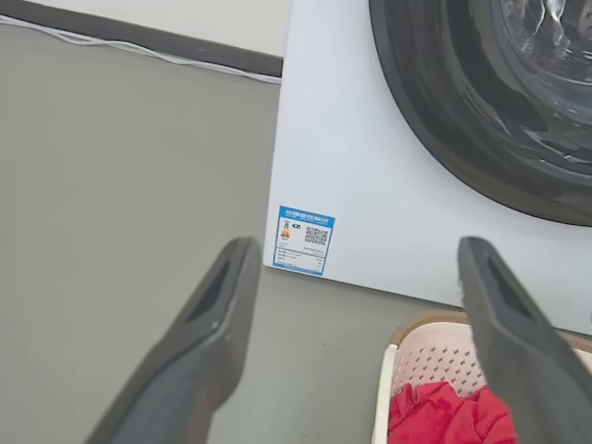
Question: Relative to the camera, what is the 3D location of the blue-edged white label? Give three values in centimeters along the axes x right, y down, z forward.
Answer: [-7.6, 7.5, 60.8]

